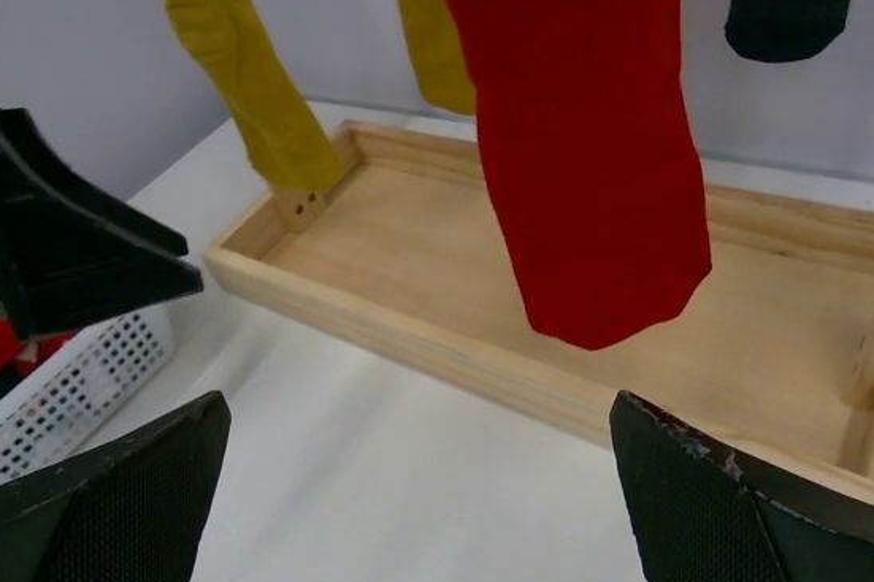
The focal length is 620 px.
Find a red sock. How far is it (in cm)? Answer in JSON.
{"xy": [568, 19], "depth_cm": 16.5}
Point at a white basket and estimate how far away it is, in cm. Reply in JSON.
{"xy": [40, 424], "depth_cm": 47.3}
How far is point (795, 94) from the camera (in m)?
0.547
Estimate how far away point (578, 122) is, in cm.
18.5
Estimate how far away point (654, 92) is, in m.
0.187
